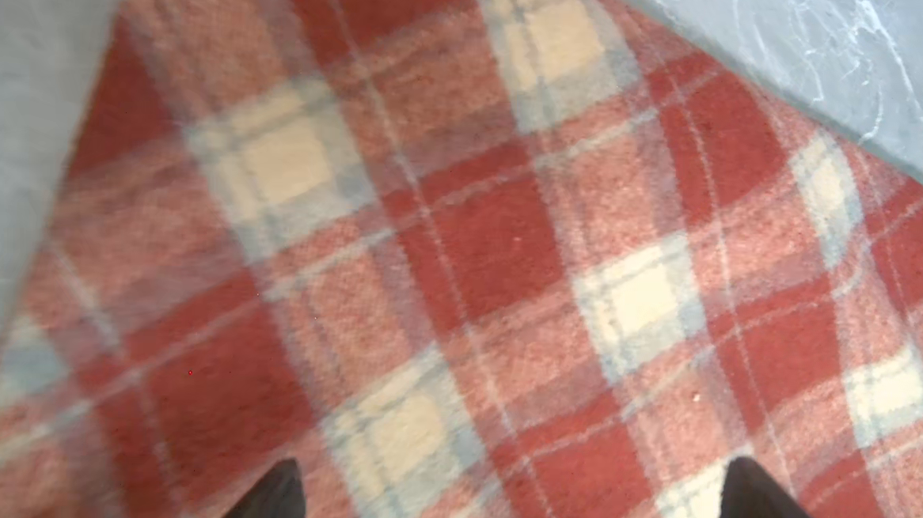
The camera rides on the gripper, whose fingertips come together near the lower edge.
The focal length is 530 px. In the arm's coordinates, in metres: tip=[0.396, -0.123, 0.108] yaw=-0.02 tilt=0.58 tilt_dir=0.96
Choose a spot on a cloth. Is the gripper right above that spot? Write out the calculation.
Cloth: pixel (449, 247)
Where the gripper would land: (416, 349)
Gap right in the picture: about 0.010 m
Gap up in the picture: about 0.033 m
Picture right, in the arm's axes = (cos(yaw), sin(yaw)) = (cos(-0.02), sin(-0.02)) = (1.000, -0.020)
Picture up, in the arm's axes = (-sin(yaw), cos(yaw)) = (0.020, 1.000)
Move = gap right * picture right + gap up * picture up = 0.010 * (1.000, -0.020) + 0.033 * (0.020, 1.000) = (0.011, 0.033) m
Goal = tip + move = (0.396, -0.123) + (0.011, 0.033) = (0.407, -0.090) m
Distance to move = sqrt(0.011^2 + 0.033^2) = 0.035 m
Lined up (within 0.02 m)? 0.035 >= 0.02, so no
